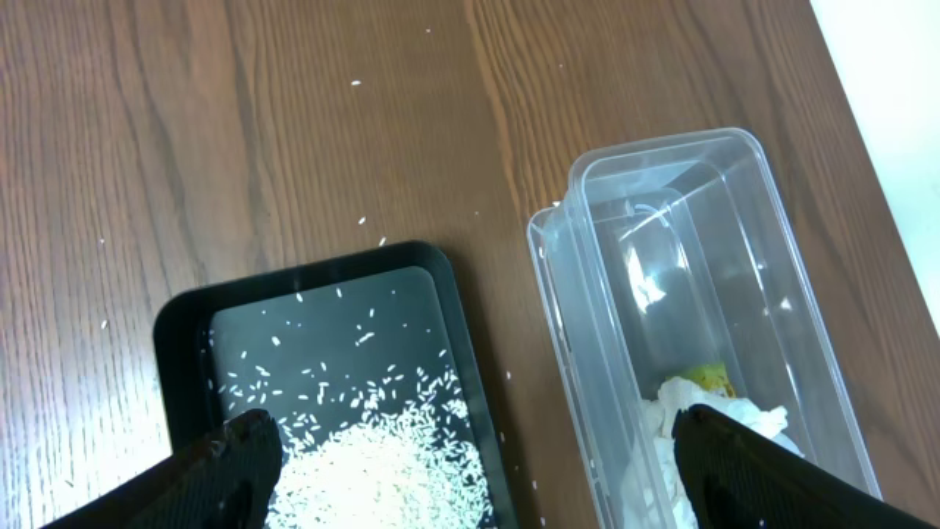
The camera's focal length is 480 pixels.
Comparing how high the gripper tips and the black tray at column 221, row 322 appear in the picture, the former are lower.
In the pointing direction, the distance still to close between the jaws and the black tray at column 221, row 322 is 8.0 inches.
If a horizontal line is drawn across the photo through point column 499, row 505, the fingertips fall above it.
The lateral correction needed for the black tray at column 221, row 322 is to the left.
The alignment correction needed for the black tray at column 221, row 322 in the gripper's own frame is 6.8 inches to the left and 4.2 inches down.
